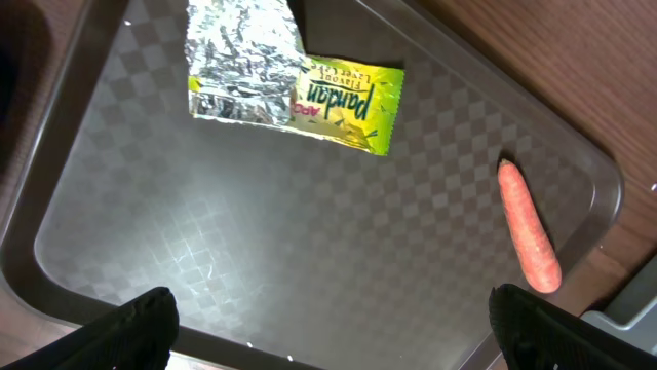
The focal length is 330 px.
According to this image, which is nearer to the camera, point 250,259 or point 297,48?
point 297,48

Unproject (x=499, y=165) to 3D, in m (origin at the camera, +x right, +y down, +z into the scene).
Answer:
(0.134, -0.016, 0.265)

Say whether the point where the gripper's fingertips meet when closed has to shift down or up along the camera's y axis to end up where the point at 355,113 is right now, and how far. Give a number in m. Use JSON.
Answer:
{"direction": "up", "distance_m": 0.081}

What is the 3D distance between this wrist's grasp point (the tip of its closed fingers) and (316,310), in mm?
204

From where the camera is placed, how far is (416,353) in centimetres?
32.4

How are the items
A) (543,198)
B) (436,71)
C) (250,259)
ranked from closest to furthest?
(436,71)
(250,259)
(543,198)

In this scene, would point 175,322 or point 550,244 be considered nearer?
point 175,322

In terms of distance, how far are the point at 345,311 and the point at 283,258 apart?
0.258ft

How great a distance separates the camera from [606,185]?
29.0 centimetres

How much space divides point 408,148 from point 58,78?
8.81 inches

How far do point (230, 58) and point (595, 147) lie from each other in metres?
0.290

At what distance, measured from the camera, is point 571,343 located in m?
0.065

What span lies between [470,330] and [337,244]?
17.4 cm

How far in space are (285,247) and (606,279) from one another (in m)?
0.328

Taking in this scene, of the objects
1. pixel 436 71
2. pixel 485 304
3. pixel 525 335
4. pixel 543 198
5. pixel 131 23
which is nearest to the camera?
pixel 525 335

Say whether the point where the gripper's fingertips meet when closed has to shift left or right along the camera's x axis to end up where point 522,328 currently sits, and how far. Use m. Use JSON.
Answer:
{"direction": "right", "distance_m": 0.048}

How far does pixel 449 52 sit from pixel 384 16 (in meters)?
0.052

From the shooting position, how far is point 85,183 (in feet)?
0.706

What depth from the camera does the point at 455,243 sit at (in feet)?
0.934

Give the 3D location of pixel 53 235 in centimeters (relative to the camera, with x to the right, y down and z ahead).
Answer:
(-18.8, 3.4, 22.4)

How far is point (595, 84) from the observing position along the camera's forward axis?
256 mm

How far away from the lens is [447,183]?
26.3cm

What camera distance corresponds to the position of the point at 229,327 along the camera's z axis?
27.5 cm

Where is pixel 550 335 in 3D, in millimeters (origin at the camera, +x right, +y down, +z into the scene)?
(47, 32, 71)

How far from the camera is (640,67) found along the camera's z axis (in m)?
0.257

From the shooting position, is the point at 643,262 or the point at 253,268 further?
the point at 643,262

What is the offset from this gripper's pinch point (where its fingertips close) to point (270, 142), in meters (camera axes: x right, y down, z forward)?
(-0.040, -0.063, 0.132)
